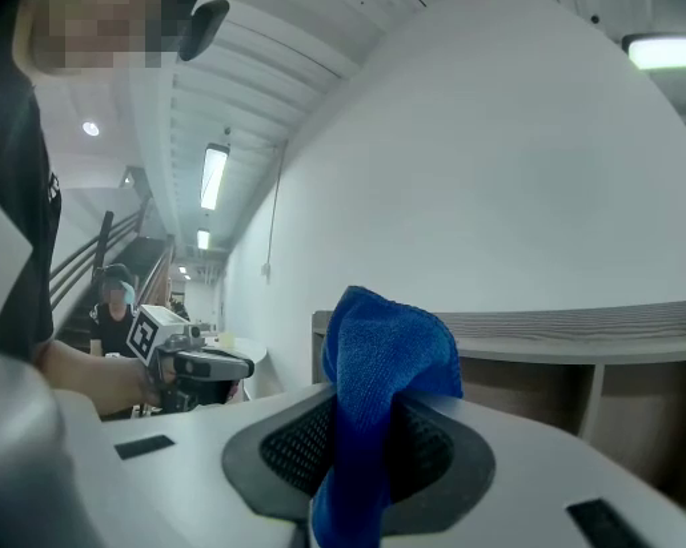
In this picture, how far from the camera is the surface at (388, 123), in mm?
651 millimeters.

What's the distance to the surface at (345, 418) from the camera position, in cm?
7.8 centimeters.

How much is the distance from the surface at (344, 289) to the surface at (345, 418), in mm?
636 millimeters.

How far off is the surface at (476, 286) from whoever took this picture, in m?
0.355 meters.

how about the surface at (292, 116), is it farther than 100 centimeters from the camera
Yes.

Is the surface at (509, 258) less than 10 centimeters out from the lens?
No.

